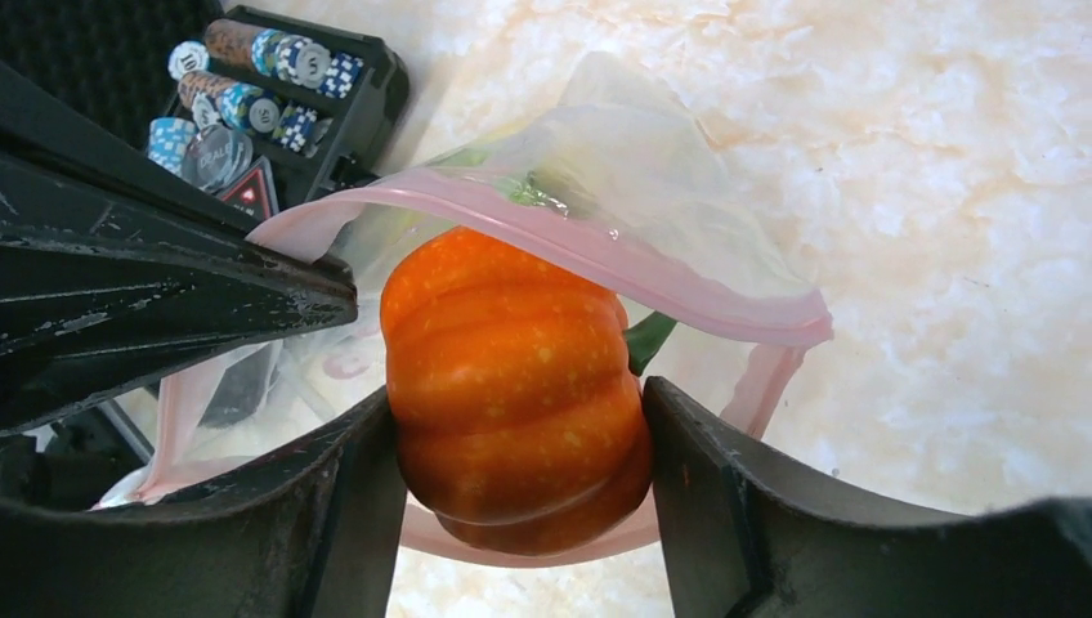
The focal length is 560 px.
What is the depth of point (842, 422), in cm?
30.7
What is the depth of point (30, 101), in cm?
9.5
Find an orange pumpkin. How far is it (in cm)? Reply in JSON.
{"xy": [513, 386], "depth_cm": 10.3}
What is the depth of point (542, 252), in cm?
11.7
